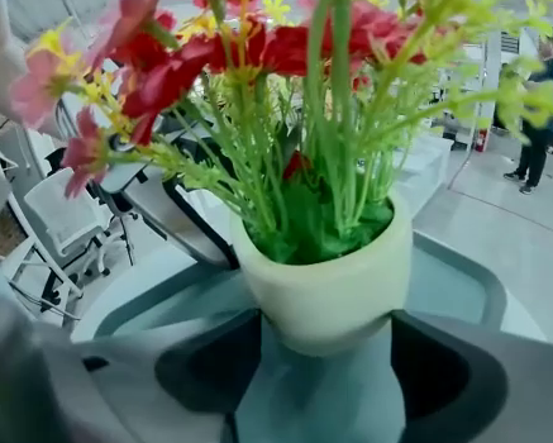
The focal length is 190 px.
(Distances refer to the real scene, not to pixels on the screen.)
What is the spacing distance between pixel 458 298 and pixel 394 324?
0.126m

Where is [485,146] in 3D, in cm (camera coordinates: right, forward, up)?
(317.3, 174.6, 120.8)

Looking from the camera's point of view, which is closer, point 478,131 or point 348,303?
point 348,303

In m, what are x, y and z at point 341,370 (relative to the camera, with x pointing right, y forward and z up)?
(0.039, 0.108, -0.103)

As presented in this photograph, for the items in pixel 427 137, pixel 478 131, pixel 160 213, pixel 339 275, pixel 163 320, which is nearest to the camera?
pixel 339 275

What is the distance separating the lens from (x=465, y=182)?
1.334 m

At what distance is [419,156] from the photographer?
3.141 feet

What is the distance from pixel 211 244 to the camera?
0.447 ft

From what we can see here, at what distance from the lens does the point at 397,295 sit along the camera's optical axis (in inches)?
3.00

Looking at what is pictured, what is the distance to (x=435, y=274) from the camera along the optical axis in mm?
149

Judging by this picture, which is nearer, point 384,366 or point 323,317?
point 323,317

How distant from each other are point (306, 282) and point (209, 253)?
87 mm

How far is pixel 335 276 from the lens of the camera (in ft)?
0.218

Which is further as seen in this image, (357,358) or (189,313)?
(189,313)

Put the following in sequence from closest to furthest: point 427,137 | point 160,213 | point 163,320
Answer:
point 160,213, point 163,320, point 427,137

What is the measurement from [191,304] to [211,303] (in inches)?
0.92

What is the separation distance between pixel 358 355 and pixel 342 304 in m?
0.080

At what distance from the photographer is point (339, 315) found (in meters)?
0.072

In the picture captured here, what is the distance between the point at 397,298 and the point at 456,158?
2.958 m

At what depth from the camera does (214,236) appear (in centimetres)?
14.0

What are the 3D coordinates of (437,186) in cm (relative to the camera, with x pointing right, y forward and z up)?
(132.8, 123.0, 29.5)

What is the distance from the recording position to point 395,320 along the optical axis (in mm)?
70

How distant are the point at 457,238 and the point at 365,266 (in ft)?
4.653
